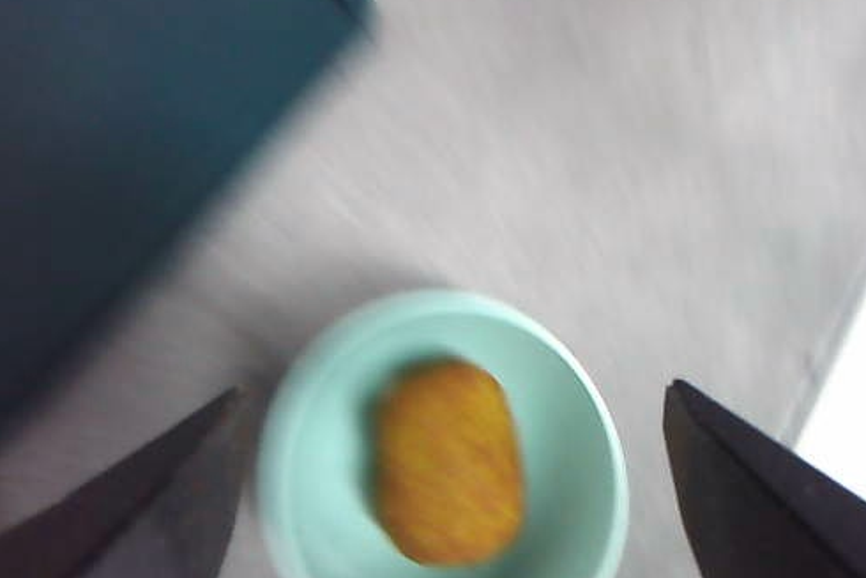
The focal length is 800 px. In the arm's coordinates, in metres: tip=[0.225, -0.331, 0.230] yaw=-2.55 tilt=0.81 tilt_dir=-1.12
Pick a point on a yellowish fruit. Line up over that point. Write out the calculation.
Yellowish fruit: pixel (448, 462)
Spot straight below the gripper: (392, 513)
Error right in the image ≈ 0.019 m
Error up in the image ≈ 0.016 m
Image right, in the arm's axes = (cos(yaw), sin(yaw)) = (cos(-2.55), sin(-2.55)) = (-0.830, -0.558)
Image up, in the arm's axes = (-sin(yaw), cos(yaw)) = (0.558, -0.830)
Move = error right × image right + error up × image up = 0.019 × (-0.830, -0.558) + 0.016 × (0.558, -0.830) = (-0.007, -0.024) m
Target = tip + move = (0.225, -0.331) + (-0.007, -0.024) = (0.218, -0.355) m
Length of the move = √((-0.007)² + (-0.024)²) = 0.025 m
Lined up before the move (within 0.02 m)? 0.025 ≥ 0.02, so no
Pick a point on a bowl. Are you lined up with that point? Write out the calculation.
Bowl: pixel (304, 479)
Spot straight below the gripper: (392, 513)
Error right in the image ≈ -0.031 m
Error up in the image ≈ 0.013 m
Image right, in the arm's axes = (cos(yaw), sin(yaw)) = (cos(-2.55), sin(-2.55)) = (-0.830, -0.558)
Image up, in the arm's axes = (-sin(yaw), cos(yaw)) = (0.558, -0.830)
Move = error right × image right + error up × image up = -0.031 × (-0.830, -0.558) + 0.013 × (0.558, -0.830) = (0.033, 0.007) m
Target = tip + move = (0.225, -0.331) + (0.033, 0.007) = (0.258, -0.324) m
Length of the move = √(0.033² + 0.007²) = 0.034 m
Lined up (within 0.02 m)? 0.034 ≥ 0.02, so no
